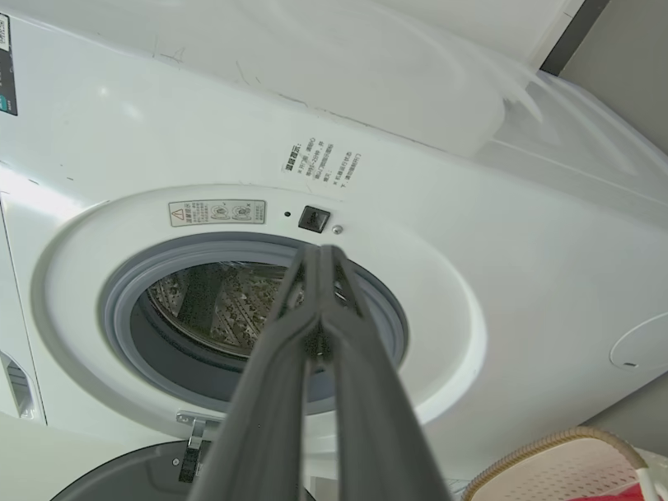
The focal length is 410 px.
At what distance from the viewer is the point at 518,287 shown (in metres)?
0.368

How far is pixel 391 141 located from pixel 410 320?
0.224 meters

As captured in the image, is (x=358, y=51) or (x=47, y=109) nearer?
(x=47, y=109)

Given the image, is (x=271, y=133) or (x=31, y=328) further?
(x=31, y=328)

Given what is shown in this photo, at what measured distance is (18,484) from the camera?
3.391ft

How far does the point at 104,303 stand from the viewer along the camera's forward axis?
1.350 ft

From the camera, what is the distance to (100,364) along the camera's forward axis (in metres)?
0.491

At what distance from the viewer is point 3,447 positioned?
1060 millimetres

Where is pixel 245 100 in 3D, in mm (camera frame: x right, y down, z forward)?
(-56, -94, 246)

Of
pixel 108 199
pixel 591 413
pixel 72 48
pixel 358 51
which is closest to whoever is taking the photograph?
pixel 72 48

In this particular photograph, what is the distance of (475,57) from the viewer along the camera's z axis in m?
0.609

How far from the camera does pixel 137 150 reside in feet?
0.880

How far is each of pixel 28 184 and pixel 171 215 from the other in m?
0.106

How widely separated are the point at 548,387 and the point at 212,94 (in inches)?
19.20

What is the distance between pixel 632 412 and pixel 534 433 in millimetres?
125

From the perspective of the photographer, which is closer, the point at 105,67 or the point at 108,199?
the point at 105,67

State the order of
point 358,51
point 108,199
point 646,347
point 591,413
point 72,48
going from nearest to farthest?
1. point 72,48
2. point 108,199
3. point 358,51
4. point 646,347
5. point 591,413

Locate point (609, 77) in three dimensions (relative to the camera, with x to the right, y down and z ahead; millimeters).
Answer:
(478, -300, 698)

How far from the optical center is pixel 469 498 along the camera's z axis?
0.558 m

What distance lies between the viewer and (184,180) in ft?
0.932

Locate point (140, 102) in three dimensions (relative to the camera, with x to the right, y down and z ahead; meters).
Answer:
(-0.123, -0.094, 0.245)

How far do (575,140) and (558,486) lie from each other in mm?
436

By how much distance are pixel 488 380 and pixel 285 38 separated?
1.375 feet
